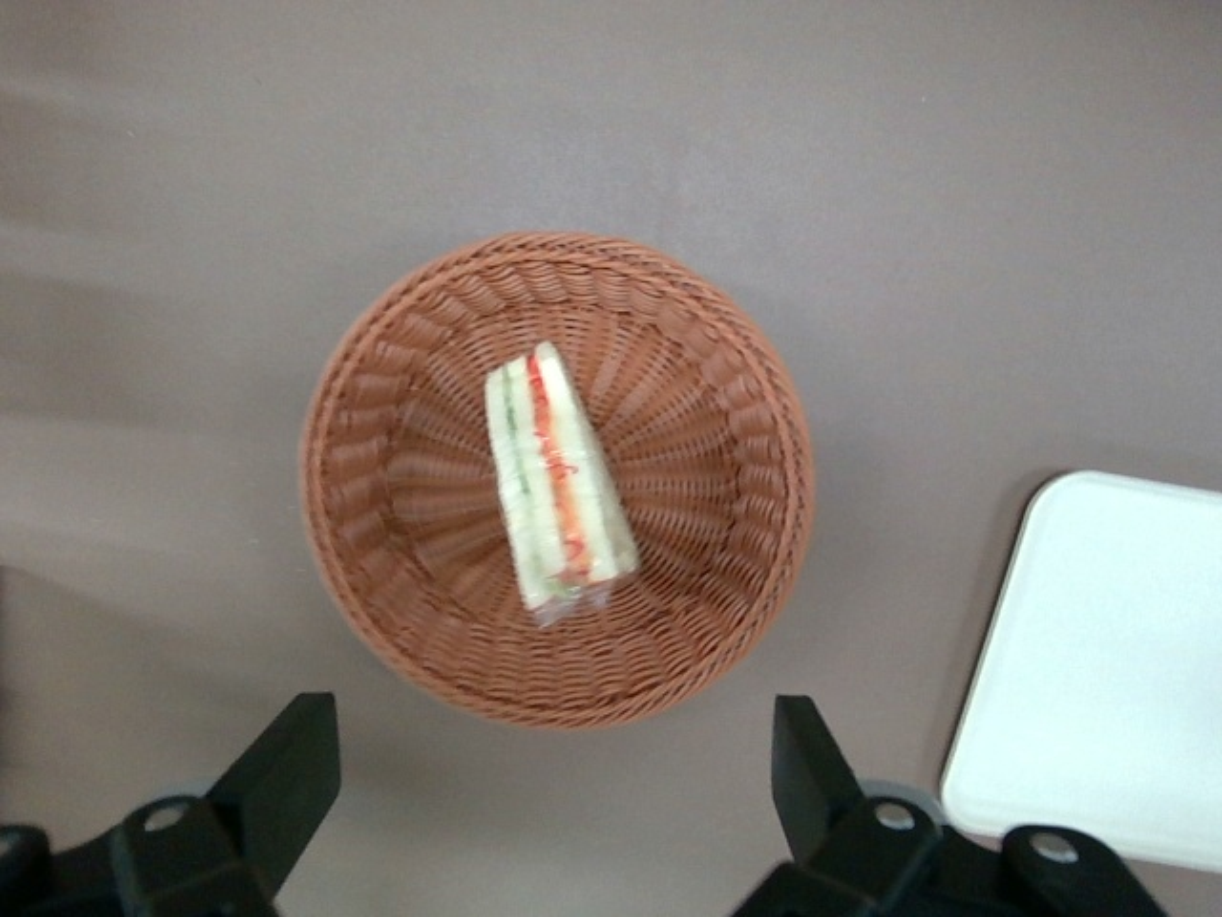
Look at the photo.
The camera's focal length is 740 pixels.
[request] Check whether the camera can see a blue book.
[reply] No.
